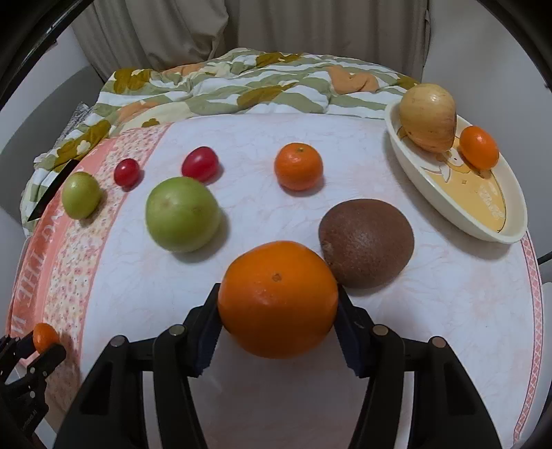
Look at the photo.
What's nearer the camera in this picture, the yellow pear seen at (428, 117) or the large orange seen at (278, 299)?
I'd say the large orange.
Measure how far the spot at (453, 213) and the yellow pear seen at (428, 117) are from each other.
Looks like 8.9 cm.
More than 90 cm between the camera and the rumpled leaf-pattern blanket seen at (242, 86)?
Nope.
Which of the two, the spot at (331, 125) or the spot at (264, 294), is further from the camera?
The spot at (331, 125) is further.
Please report the distance between the lens and the brown kiwi seen at (366, 248).
Approximately 9.9 cm.
Quick check: how far is the large orange seen at (278, 299) from the spot at (229, 113)?
Approximately 64.5 cm.
what's the gap in depth from the spot at (245, 270) to the spot at (423, 236)
4.7 cm behind.
